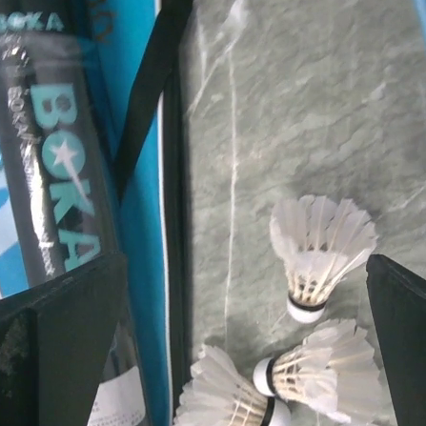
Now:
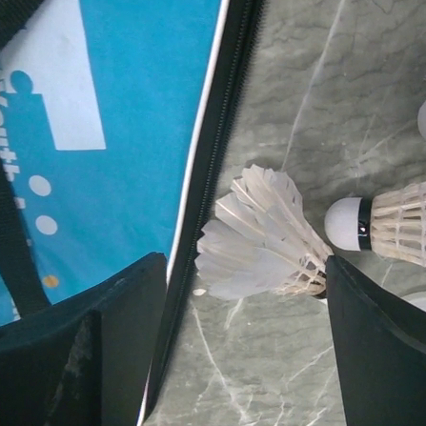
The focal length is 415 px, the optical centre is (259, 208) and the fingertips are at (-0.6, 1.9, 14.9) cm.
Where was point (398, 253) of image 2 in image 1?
[292, 396]
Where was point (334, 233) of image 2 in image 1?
[257, 384]
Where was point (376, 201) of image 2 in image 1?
[278, 360]
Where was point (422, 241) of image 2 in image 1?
[297, 388]
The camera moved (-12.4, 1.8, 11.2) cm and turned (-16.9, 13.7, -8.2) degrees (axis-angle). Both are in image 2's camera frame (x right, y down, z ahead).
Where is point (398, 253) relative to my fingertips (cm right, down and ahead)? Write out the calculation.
Match in image 1: (292, 396)
Lens distortion: small
Corrected for the turn = (292, 396) rotated by (16.9, -13.7, 8.2) degrees = (176, 260)
Disparity in x = 176 - 398 = -222 px
Pixels from centre = 176 - 259 = -83 px
Depth = (focal length * move right - pixels from centre * move ahead) / disparity = (415 * (-12.4) - (-83) * 11.2) / (-222) = (-5146 - (-929.6)) / (-222) = -4216.4 / (-222) = 19.0 cm
Right of the camera = (x - centre x) * depth / focal length = (398 - 259) * 19.0 / 415 = 6.4 cm
Down from the camera = (y - centre y) * depth / focal length = (253 - 208) * 19.0 / 415 = 2.1 cm
Offset = (right, down, depth) - fingertips = (6.4, 2.1, 19.0) - (-0.6, 1.9, 14.9) = (7.0, 0.2, 4.1) cm
Between the fingers? no
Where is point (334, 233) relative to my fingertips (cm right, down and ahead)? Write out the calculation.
Match in image 1: (257, 384)
Lens distortion: small
Corrected for the turn = (257, 384) rotated by (16.9, -13.7, 8.2) degrees = (143, 247)
Disparity in x = 143 - 334 = -191 px
Pixels from centre = 143 - 259 = -116 px
Depth = (focal length * move right - pixels from centre * move ahead) / disparity = (415 * (-12.4) - (-116) * 11.2) / (-191) = (-5146 - (-1299.2)) / (-191) = -3846.8 / (-191) = 20.1 cm
Right of the camera = (x - centre x) * depth / focal length = (334 - 259) * 20.1 / 415 = 3.6 cm
Down from the camera = (y - centre y) * depth / focal length = (233 - 208) * 20.1 / 415 = 1.2 cm
Offset = (right, down, depth) - fingertips = (3.6, 1.2, 20.1) - (-0.6, 1.9, 14.9) = (4.2, -0.7, 5.2) cm
Between the fingers? no
